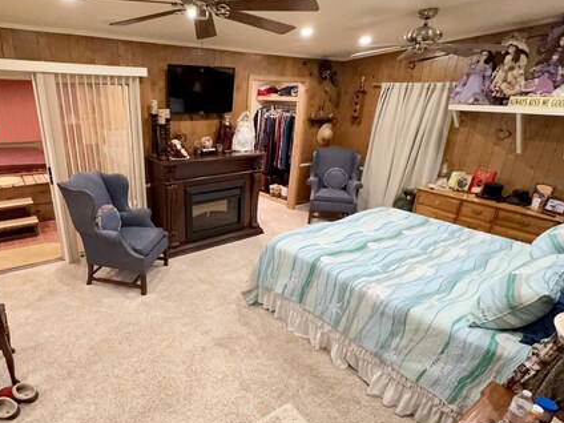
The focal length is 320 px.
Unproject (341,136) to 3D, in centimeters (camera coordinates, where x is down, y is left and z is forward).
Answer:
(-122, -88, 563)

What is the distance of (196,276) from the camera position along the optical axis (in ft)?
10.5

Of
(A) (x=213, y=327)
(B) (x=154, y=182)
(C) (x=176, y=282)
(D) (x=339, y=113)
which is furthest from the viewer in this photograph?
(D) (x=339, y=113)

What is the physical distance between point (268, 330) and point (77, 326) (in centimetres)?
153

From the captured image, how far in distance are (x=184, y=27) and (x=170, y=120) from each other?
112cm

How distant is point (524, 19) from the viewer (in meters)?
3.31

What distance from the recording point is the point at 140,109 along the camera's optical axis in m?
3.42

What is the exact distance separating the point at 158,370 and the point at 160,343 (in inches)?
10.4

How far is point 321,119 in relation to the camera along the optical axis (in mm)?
5405

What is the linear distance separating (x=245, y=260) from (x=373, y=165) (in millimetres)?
2536

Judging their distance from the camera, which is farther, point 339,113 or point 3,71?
point 339,113

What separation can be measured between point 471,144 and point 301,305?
10.0 ft

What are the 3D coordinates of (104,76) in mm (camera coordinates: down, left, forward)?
(-1408, 1881, 3100)

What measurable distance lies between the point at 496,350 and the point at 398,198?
3164 millimetres

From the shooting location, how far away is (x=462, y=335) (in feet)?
5.88

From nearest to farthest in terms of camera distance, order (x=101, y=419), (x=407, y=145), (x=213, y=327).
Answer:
(x=101, y=419), (x=213, y=327), (x=407, y=145)

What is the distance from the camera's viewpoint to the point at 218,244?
3.96 m

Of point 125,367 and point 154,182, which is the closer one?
point 125,367

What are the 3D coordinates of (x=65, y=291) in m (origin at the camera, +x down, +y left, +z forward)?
(0.77, 2.06, 2.65)

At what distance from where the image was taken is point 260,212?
5.27 meters

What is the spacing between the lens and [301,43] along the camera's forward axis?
3998 mm

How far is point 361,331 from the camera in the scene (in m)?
2.13

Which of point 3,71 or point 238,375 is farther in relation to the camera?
point 3,71
